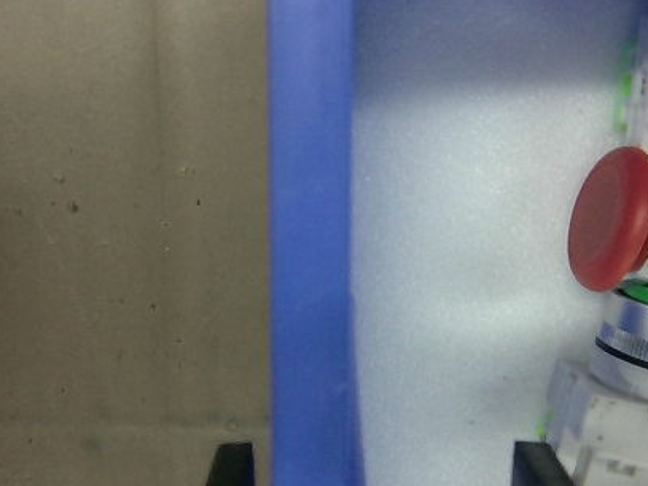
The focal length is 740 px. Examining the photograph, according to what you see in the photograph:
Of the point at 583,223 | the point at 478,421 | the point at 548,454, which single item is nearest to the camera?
the point at 548,454

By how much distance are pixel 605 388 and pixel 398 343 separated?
0.06 metres

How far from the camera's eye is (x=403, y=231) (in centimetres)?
22.1

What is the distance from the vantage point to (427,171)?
0.22 m

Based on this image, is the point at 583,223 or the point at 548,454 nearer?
the point at 548,454

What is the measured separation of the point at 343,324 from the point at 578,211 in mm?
125

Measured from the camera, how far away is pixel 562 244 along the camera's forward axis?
22.0 cm

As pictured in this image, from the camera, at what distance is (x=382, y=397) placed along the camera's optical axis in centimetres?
23.1

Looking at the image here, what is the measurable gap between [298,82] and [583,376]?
0.465ft

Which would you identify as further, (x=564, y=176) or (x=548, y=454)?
(x=564, y=176)

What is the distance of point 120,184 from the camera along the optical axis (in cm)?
24.0

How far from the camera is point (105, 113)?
235mm

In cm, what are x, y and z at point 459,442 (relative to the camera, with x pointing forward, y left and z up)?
(23.4, -4.3, -6.3)

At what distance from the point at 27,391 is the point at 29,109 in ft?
0.31

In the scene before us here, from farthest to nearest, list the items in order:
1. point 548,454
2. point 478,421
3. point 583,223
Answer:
point 478,421 > point 583,223 > point 548,454

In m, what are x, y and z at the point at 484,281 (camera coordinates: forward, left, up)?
(0.223, -0.049, -0.012)

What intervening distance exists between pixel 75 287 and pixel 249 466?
4.93 inches

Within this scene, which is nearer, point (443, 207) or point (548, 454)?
point (548, 454)

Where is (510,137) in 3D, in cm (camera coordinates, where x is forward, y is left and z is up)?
(21.5, -5.5, 3.1)

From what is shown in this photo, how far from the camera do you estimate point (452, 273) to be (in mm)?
223

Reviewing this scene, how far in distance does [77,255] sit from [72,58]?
6.4cm

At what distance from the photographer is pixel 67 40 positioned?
23.1 centimetres

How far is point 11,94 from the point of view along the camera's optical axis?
23.5cm
